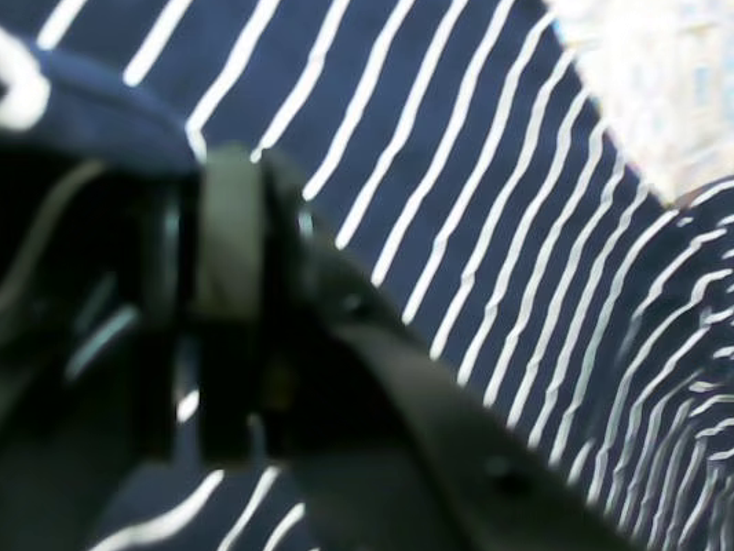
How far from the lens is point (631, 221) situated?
1.569ft

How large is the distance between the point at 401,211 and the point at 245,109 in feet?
0.298

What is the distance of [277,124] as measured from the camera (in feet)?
0.848

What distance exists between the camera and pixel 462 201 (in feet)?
1.138

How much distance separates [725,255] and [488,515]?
0.587 meters

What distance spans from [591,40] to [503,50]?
0.090m

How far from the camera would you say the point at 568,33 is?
16.11 inches

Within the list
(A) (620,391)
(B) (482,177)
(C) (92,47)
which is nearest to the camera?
(C) (92,47)

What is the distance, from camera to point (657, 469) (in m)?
0.531

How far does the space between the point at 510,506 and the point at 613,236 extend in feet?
1.373

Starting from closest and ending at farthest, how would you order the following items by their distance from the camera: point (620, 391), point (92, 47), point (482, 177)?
point (92, 47)
point (482, 177)
point (620, 391)

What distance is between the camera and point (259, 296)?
9.5 cm

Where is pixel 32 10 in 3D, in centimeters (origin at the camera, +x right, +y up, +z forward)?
(-9.1, 7.2, 18.8)

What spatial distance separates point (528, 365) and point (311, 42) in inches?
8.24

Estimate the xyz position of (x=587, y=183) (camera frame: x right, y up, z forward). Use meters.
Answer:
(0.115, 0.050, 0.434)

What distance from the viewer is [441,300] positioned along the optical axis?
340 millimetres

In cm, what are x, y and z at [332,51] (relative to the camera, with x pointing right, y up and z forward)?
(-1.4, 8.3, 27.7)

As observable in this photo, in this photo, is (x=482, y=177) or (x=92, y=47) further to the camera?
(x=482, y=177)

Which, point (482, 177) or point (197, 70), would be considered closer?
point (197, 70)

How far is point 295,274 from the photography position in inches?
3.71

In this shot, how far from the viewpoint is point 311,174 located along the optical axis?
27.3cm

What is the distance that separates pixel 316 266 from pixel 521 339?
12.16 inches
